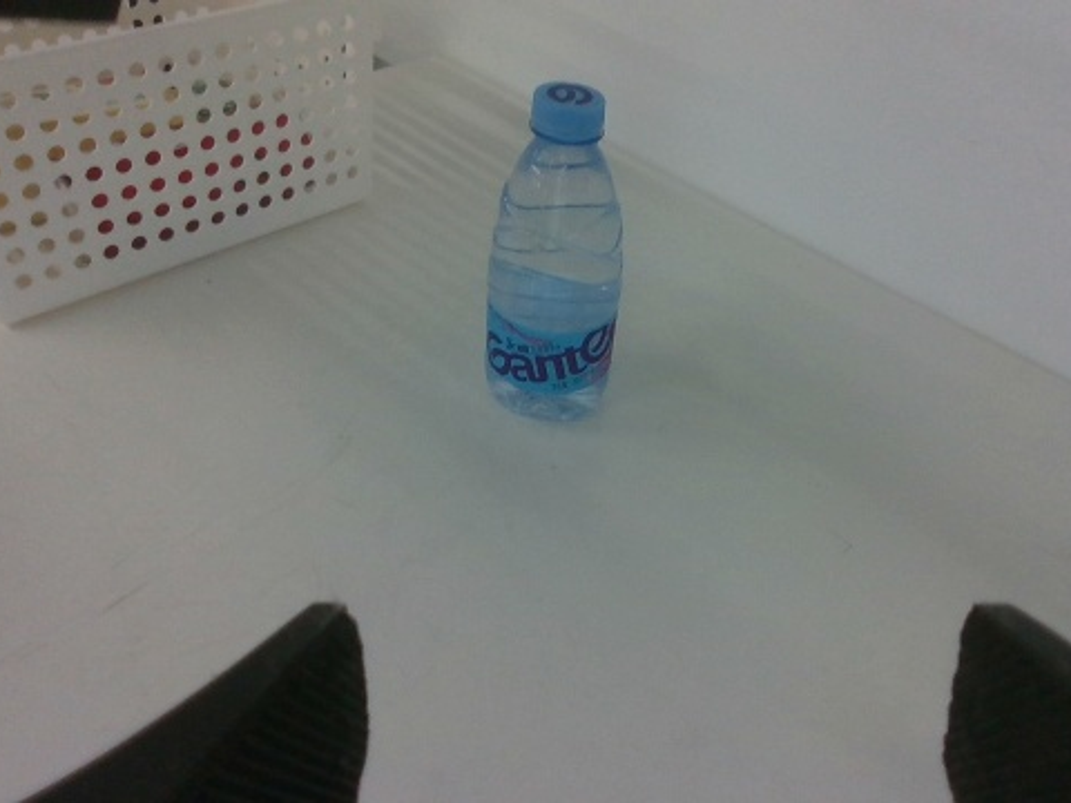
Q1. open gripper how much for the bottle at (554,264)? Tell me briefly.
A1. Edge to edge, the bottle at (554,264) spans 5.9 centimeters.

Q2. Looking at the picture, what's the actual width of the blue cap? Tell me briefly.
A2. The blue cap measures 3.0 centimeters across.

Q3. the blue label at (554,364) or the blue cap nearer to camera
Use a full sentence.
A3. Looking at the blue label at (554,364) and the blue cap, what sits nearer the lens is the blue cap.

